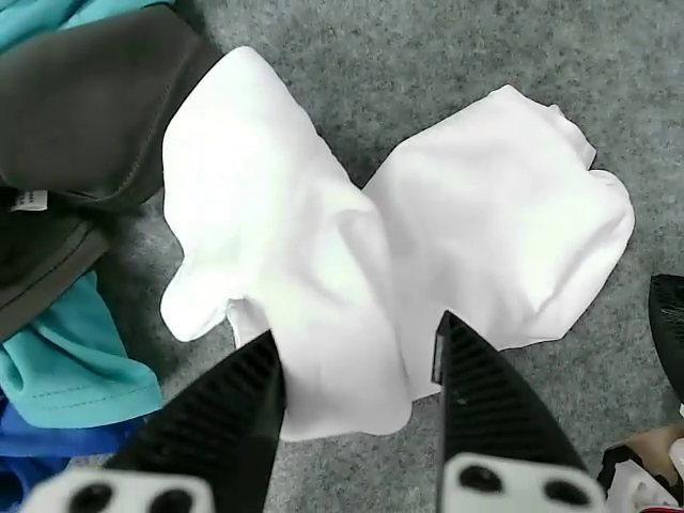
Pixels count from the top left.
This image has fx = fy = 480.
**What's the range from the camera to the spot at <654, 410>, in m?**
The camera is 0.269m from the spot at <654, 410>.

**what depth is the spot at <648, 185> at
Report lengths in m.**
I'd estimate 0.263m.

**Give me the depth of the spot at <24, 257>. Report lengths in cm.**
It's roughly 22.0cm from the lens.

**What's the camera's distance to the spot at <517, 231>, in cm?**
22.1cm, roughly.

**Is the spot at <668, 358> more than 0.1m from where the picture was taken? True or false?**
True.

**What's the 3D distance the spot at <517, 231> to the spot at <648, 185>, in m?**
Best guess: 0.099m.

